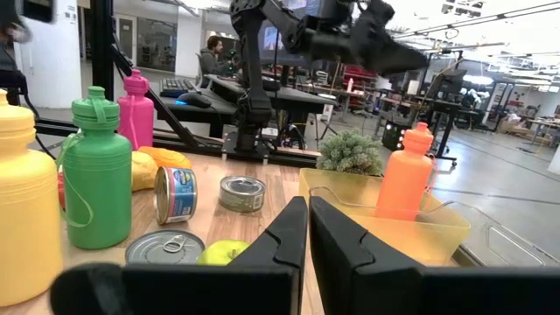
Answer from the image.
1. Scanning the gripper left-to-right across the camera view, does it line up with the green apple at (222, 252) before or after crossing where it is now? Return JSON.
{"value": "before"}
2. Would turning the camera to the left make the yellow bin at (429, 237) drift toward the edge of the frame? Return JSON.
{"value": "yes"}
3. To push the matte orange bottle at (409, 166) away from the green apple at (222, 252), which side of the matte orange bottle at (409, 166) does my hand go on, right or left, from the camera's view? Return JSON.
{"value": "left"}
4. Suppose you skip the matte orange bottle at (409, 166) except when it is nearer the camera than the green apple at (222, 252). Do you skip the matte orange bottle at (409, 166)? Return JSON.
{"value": "yes"}
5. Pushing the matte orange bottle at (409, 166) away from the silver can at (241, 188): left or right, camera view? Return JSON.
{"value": "right"}
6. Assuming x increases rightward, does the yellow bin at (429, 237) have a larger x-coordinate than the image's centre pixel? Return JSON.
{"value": "yes"}
